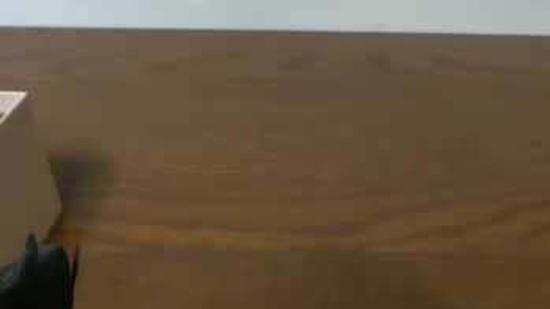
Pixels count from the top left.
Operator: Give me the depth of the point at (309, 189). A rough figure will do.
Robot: Approximately 38 centimeters.
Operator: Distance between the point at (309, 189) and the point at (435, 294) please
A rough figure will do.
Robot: It's about 12 centimeters.
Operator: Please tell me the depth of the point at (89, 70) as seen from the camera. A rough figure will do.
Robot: Maybe 53 centimeters.
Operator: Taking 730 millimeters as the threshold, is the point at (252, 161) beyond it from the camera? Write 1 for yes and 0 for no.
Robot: 0
